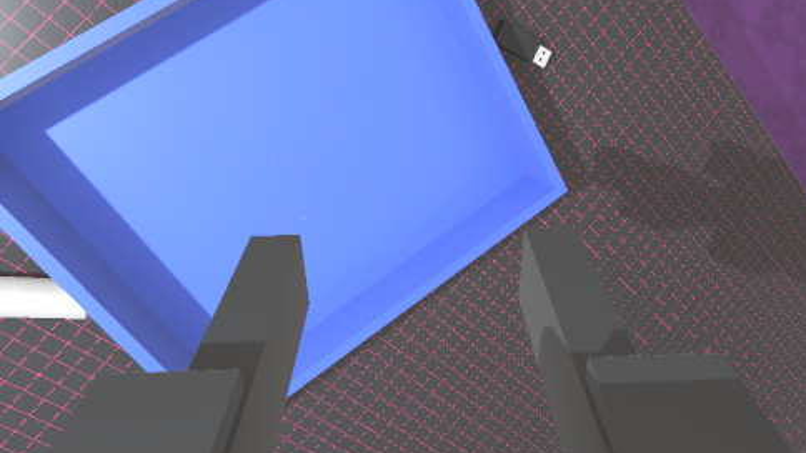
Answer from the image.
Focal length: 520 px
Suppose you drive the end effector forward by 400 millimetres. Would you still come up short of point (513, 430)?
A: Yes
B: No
B
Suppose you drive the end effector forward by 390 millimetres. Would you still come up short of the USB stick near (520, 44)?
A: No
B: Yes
A
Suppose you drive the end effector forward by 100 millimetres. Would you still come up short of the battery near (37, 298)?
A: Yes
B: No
A
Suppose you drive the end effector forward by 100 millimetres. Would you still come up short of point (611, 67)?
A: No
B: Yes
B
